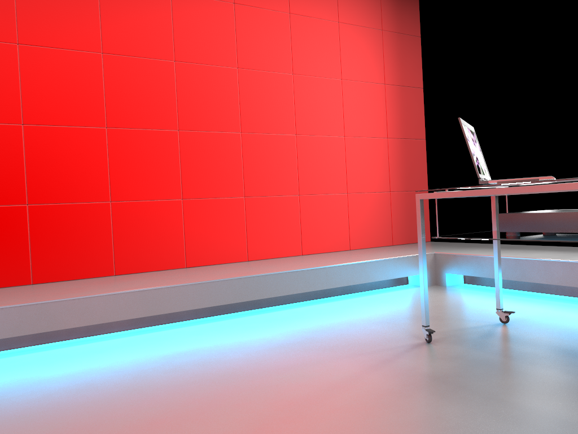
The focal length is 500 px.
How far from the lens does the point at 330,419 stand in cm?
150

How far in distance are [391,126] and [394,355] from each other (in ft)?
9.79

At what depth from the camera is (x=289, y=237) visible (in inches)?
161

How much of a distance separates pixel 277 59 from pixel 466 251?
6.95 ft

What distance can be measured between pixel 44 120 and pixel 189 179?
102 centimetres

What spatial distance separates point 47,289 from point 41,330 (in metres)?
0.52

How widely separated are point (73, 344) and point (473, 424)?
6.55ft

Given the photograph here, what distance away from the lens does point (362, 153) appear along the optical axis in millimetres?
4495

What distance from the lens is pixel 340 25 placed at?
439cm

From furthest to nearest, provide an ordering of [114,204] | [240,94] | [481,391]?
[240,94]
[114,204]
[481,391]

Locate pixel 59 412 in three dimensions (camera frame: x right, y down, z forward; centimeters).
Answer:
(-76, 65, 167)

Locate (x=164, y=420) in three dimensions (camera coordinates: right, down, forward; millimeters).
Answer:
(-388, 633, 1561)

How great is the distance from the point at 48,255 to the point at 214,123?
4.84 ft

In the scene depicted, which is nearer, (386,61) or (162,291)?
(162,291)

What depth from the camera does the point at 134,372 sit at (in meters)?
2.06

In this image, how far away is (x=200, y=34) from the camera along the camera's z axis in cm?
373

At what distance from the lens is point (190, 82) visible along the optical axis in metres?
3.68

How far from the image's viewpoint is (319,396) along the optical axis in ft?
5.54

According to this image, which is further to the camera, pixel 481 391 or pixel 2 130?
pixel 2 130

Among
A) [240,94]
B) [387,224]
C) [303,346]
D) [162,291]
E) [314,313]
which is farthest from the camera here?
[387,224]

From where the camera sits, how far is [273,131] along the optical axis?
13.2 ft

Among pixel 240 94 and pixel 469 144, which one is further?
pixel 240 94

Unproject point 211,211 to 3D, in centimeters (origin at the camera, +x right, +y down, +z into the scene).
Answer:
(-58, -4, 375)
